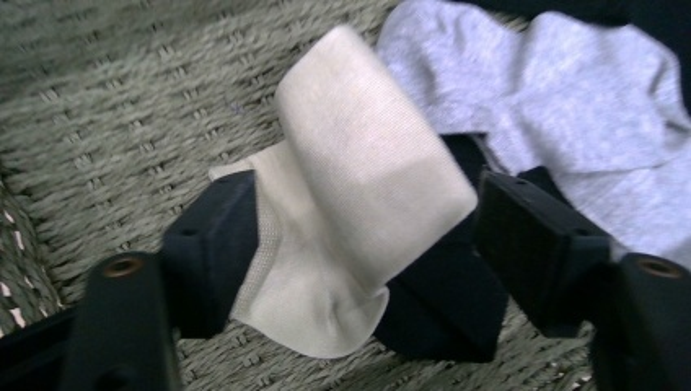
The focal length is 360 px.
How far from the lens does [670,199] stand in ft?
0.497

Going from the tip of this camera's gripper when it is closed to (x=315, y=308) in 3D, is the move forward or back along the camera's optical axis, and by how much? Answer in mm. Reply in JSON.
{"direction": "forward", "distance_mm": 40}

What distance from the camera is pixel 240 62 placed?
0.504 ft

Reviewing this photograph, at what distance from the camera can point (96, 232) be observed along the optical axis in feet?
0.479

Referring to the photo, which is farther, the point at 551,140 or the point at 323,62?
the point at 551,140

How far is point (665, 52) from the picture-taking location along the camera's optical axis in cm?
16.8

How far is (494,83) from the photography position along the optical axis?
150mm

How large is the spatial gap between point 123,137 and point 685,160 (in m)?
0.245

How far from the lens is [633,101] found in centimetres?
15.0

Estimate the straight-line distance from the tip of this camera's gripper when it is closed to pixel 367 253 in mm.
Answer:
17

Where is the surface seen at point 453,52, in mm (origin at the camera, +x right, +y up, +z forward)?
(44, 59, 144)

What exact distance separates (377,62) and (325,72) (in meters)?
0.020

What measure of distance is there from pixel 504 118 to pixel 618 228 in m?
0.073

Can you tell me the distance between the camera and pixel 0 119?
14.1 cm

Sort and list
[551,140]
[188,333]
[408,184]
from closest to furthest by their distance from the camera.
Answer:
[188,333] < [408,184] < [551,140]

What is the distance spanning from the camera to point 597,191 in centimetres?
15.2

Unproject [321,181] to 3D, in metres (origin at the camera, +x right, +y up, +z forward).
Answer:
(-0.008, 0.005, 0.122)

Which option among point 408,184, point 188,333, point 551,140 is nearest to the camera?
point 188,333

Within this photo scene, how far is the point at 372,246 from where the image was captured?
0.372 ft

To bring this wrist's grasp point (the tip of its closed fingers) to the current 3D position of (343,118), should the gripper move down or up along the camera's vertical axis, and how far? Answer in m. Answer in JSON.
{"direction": "up", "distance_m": 0.028}

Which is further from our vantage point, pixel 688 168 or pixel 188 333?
pixel 688 168

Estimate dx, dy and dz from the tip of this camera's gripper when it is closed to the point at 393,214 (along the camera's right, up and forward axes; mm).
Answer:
(5, -4, 1)

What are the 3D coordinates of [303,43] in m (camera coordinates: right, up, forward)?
(-0.018, 0.068, 0.156)

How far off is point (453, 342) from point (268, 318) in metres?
0.082

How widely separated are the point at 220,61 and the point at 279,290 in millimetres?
101

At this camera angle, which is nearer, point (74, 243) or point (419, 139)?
point (419, 139)

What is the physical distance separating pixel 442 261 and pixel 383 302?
3.3cm
